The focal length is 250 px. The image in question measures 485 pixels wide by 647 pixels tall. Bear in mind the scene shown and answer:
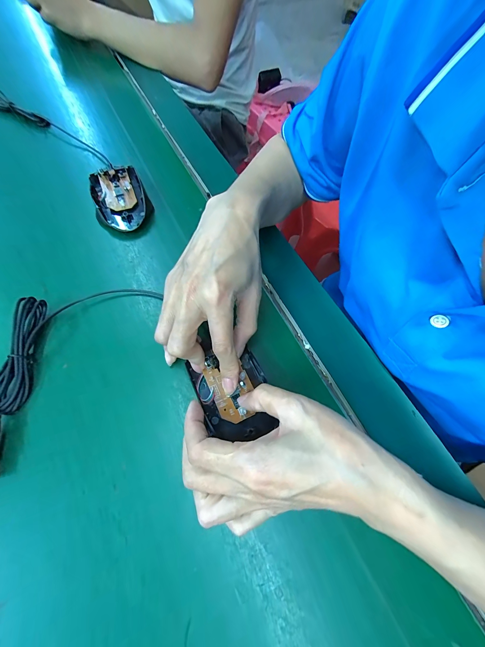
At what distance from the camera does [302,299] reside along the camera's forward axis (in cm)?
27.1

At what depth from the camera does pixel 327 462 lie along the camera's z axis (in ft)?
0.475

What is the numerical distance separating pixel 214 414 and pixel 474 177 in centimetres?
22.9

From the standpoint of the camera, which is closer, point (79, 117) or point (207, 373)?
point (207, 373)

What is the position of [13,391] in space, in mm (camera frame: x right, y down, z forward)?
(-195, 58, 216)

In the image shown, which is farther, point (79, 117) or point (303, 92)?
point (303, 92)

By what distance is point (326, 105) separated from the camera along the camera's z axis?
22.8 cm

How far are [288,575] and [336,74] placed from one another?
392mm

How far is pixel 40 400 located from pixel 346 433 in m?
0.247

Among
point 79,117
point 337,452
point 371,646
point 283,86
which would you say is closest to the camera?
point 337,452

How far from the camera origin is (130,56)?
477mm

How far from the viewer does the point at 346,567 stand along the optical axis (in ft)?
0.601

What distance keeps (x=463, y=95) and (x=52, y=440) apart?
0.352 meters

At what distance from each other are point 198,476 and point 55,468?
0.397 ft

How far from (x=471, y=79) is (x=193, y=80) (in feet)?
1.679

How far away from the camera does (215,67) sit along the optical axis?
18.24 inches

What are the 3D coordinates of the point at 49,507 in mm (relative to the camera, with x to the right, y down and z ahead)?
(-144, 137, 189)

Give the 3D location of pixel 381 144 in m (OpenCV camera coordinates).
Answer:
(0.106, -0.136, 0.193)

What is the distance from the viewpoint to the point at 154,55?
43.2cm

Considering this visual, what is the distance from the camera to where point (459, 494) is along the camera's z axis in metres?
0.181

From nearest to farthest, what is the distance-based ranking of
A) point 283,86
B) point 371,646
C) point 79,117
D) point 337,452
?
point 337,452, point 371,646, point 79,117, point 283,86

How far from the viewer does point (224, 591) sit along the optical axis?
0.175 m

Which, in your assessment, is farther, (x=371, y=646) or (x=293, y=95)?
(x=293, y=95)
